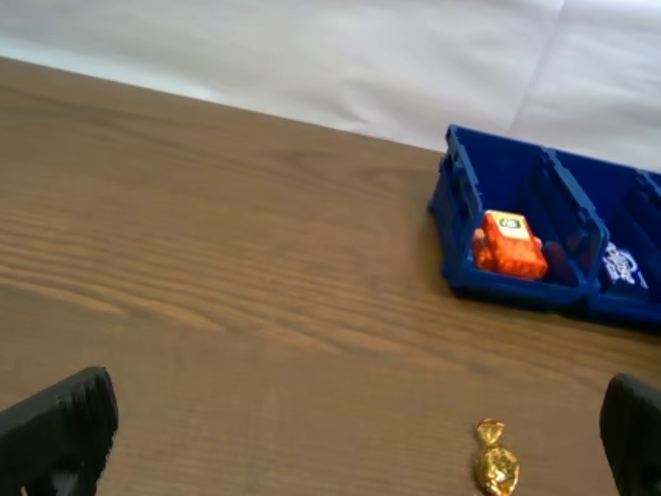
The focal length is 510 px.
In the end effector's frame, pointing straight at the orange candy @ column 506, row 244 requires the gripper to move down.
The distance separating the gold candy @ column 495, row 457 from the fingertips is 21.5 centimeters.
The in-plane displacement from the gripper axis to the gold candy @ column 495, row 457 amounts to 7.2 centimeters to the right and 16.4 centimeters down.
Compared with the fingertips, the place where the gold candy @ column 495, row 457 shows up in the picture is lower.
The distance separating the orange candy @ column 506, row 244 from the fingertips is 32.0 centimeters.
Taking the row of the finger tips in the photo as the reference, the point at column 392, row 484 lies below it.
